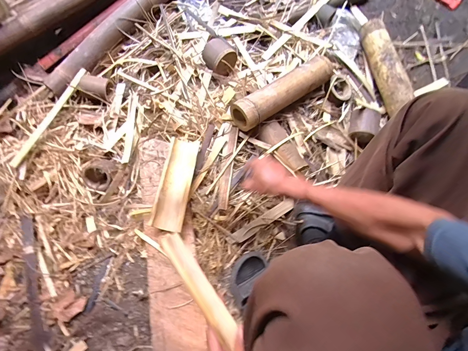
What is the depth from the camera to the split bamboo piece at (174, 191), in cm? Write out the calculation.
Edge pixels: (185, 141), (164, 230)
True size parallel to the image plane ≈ 23.1 cm
Size in pixels = √((185 − 164)² + (230 − 141)²) = 91 px
Focal length ≈ 260 px
Distance = focal length × true size / size in pixels = 260 × 23.1 / 91 = 66.0 cm
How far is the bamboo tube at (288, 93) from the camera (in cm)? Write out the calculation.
Edge pixels: (233, 121), (333, 65)
True size parallel to the image plane ≈ 31.4 cm
Size in pixels = √((333 − 233)² + (121 − 65)²) = 115 px
Distance = focal length × true size / size in pixels = 260 × 31.4 / 115 = 71.0 cm
